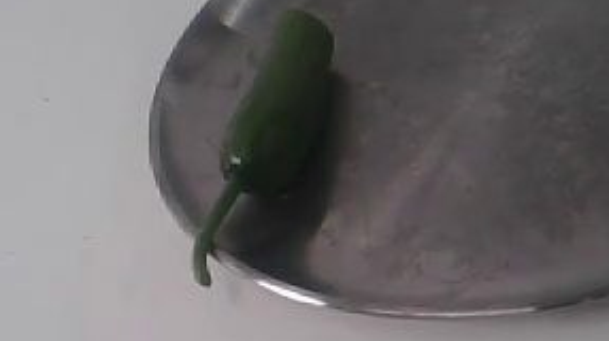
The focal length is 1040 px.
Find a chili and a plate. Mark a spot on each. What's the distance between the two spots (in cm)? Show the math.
Chili: pixel (273, 126), depth ~ 33.0 cm
Plate: pixel (593, 86), depth ~ 32.5 cm
Gap across the image ~ 9.9 cm
Depth gap = 33.0 - 32.5 = 0.5 cm
Straight-line distance = sqrt(gap across the image**2 + depth gap**2) = sqrt(9.9**2 + 0.5**2) = 9.9 cm
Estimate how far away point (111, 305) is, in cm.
32.4
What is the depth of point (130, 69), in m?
0.43
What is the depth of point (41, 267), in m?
0.35
